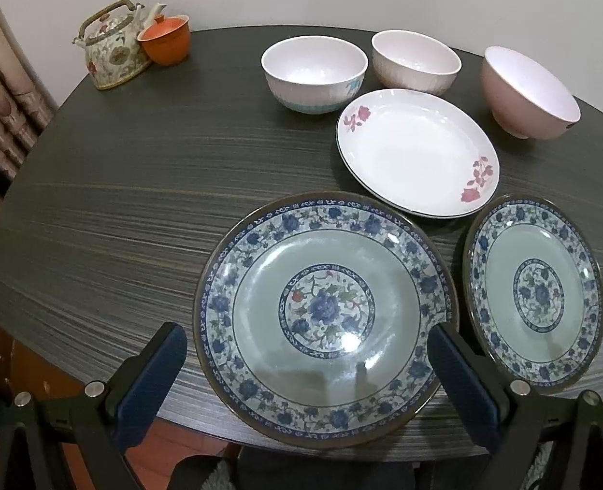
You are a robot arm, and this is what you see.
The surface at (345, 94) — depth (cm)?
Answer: approx. 27.5 cm
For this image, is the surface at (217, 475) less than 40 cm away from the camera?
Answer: yes
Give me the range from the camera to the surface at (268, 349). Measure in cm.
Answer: approx. 21.3 cm
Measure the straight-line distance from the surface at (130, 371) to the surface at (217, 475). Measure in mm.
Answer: approx. 214 mm
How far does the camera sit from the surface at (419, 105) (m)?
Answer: approx. 0.300 m
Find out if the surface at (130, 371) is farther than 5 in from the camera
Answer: no
